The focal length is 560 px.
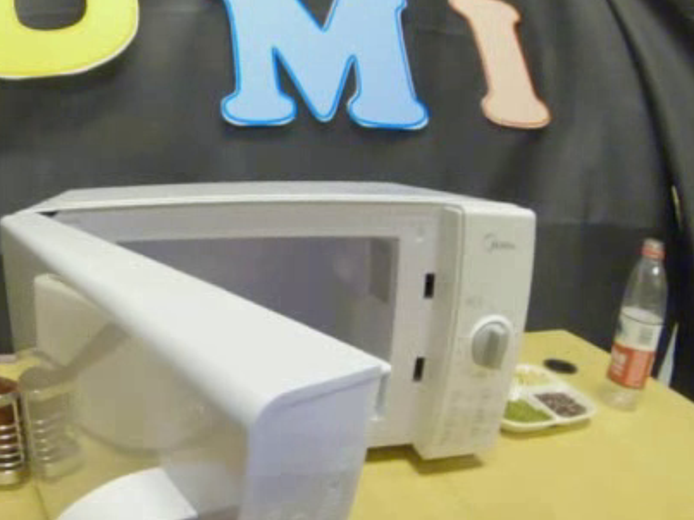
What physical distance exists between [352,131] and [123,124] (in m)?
0.37

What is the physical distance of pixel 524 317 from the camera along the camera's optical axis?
507mm

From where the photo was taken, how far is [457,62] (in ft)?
3.30

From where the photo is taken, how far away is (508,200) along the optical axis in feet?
3.50

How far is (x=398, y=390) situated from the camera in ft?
1.71

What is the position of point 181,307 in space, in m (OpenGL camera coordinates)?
(-0.043, -0.014, -0.138)

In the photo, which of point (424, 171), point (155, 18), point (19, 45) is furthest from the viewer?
point (424, 171)

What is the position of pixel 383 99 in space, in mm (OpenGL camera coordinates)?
(87, 307, -932)

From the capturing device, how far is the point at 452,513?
1.491 feet

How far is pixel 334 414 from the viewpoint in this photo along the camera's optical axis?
0.339 ft

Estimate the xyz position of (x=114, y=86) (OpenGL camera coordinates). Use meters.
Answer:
(-0.310, 0.297, -0.726)

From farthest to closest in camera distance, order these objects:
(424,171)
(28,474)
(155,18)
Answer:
(424,171)
(155,18)
(28,474)

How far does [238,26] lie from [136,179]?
0.33m

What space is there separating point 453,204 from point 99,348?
377mm

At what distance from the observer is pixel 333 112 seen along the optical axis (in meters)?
0.90

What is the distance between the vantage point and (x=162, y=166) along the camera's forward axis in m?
0.78

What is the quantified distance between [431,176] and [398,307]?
0.54 meters

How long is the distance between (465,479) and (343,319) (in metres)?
0.23

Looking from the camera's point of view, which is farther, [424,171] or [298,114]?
[424,171]

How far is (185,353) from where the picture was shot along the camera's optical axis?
0.363 feet

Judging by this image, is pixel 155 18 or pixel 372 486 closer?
pixel 372 486

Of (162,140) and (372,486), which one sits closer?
(372,486)

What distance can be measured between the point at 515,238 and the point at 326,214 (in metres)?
0.18
